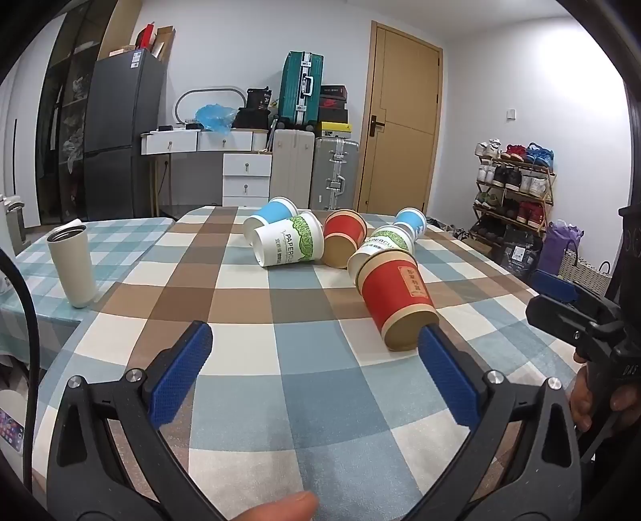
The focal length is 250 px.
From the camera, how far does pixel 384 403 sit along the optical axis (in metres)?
0.17

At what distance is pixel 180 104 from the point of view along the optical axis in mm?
1729

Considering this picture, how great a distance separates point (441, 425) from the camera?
14.2cm

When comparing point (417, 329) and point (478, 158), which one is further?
point (478, 158)

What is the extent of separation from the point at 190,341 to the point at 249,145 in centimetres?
185.2

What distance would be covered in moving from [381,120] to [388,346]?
8.967ft

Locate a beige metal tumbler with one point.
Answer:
(72, 269)

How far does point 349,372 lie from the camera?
0.20 meters

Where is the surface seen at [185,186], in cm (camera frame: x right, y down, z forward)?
(-125.3, -65.1, 210.8)

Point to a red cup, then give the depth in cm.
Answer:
[397, 297], 22.4 cm

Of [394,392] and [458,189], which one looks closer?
[394,392]

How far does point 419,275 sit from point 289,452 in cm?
21.0

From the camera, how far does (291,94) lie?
63.88 inches

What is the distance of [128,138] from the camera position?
1395mm

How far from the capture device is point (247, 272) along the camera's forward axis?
344 mm

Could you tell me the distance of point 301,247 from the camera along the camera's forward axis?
357mm

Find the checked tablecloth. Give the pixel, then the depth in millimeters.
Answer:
[240,361], 195 millimeters

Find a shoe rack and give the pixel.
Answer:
(515, 188)

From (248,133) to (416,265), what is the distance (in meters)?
1.76

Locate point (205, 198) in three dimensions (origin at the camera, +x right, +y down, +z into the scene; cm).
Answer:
(-105.3, -52.4, 218.8)
